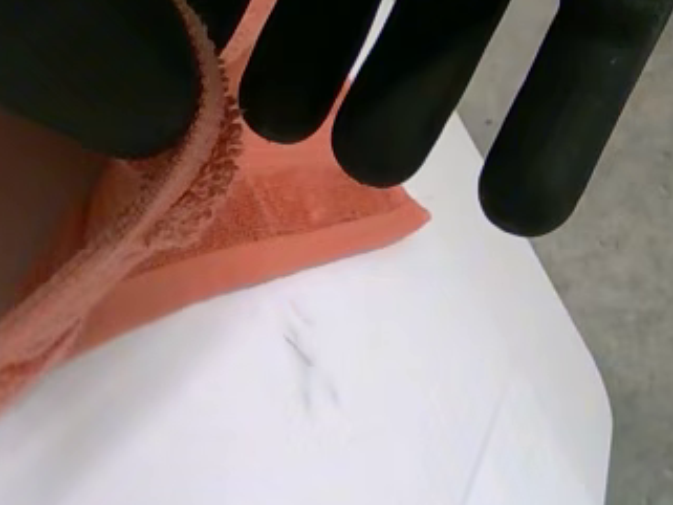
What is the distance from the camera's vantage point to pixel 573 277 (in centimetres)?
69.0

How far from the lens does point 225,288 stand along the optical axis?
1.009 ft

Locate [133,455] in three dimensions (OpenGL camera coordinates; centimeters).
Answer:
(-5.9, -5.9, -23.8)

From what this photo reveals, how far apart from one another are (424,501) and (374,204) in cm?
15.2

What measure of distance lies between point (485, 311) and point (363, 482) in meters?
0.22

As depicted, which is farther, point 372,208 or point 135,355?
point 372,208

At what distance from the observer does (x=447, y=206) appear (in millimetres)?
555

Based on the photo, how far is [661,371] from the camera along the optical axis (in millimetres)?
691

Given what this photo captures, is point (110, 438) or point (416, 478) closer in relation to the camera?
point (110, 438)

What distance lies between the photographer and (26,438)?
0.690 feet

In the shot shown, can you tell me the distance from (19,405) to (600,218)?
542 mm

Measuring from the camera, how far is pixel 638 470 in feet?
2.38

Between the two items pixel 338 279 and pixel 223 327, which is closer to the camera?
pixel 223 327

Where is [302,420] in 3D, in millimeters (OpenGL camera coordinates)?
(-13, -63, -315)

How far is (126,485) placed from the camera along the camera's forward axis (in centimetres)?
23.2

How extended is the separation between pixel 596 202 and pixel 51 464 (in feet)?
1.76

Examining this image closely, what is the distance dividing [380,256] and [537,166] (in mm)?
307

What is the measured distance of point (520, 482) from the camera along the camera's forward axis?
0.46m

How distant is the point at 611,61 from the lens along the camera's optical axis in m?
0.12

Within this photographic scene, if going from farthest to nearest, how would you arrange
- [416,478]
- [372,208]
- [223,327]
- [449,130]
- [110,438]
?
[449,130] → [372,208] → [416,478] → [223,327] → [110,438]

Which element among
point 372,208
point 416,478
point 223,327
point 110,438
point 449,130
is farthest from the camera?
point 449,130

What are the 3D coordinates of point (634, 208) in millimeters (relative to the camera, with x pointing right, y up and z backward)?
(229, 35, -654)

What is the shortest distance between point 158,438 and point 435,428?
0.18 metres
